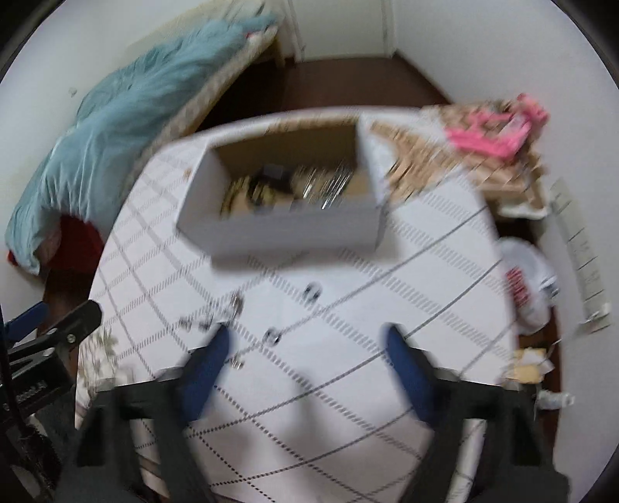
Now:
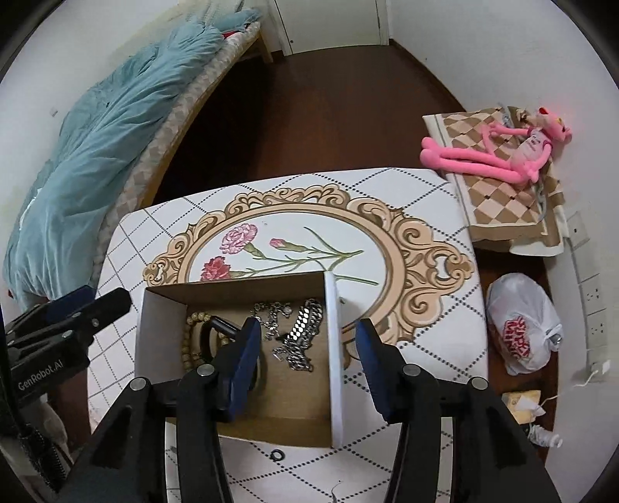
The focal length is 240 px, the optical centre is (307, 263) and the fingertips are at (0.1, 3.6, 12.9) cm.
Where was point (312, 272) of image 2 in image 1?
[346, 125]
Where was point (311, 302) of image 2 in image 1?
[343, 163]
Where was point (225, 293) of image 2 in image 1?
[268, 153]
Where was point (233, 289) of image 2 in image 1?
[276, 148]
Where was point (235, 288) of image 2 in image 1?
[278, 146]
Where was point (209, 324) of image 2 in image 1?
[257, 177]
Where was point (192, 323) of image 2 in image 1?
[234, 193]
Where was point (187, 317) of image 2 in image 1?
[229, 189]
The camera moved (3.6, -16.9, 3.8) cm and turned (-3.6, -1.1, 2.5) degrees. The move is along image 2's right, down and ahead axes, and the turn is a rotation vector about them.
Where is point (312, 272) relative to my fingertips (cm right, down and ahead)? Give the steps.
Match in image 1: (346, 125)
Lens distortion: too large to triangulate
Depth ≈ 16.2 cm
Right of the camera = (x - centre x) × depth / focal length = (312 - 307) × 16.2 / 240 = 0.3 cm
Down from the camera = (y - centre y) × depth / focal length = (272 - 263) × 16.2 / 240 = 0.6 cm
Offset = (right, down, depth) - fingertips = (0.3, 0.6, 16.2) - (0.1, 3.6, 12.9) = (0.2, -3.0, 3.3) cm
If I closed now, would that point be between the fingertips? no
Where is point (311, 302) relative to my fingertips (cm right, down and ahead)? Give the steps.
Match in image 1: (343, 163)
Lens distortion: small
Without the rotation = (343, 163) rotated by (3.6, 1.1, -2.5) degrees = (344, 143)
Shift in y = 143 - 302 = -159 px
Pixels from centre = 143 - 263 = -120 px
Depth = (focal length × move down - pixels from centre × move ahead) / shift = (240 × (-16.9) - (-120) × 3.8) / (-159) = (-4056 - (-456)) / (-159) = -3600 / (-159) = 22.6 cm
Right of the camera = (x - centre x) × depth / focal length = (311 - 307) × 22.6 / 240 = 0.4 cm
Down from the camera = (y - centre y) × depth / focal length = (302 - 263) × 22.6 / 240 = 3.7 cm
Offset = (right, down, depth) - fingertips = (0.4, 3.7, 22.6) - (0.1, 3.6, 12.9) = (0.3, 0.1, 9.7) cm
If I closed now, would that point be between the fingertips? no
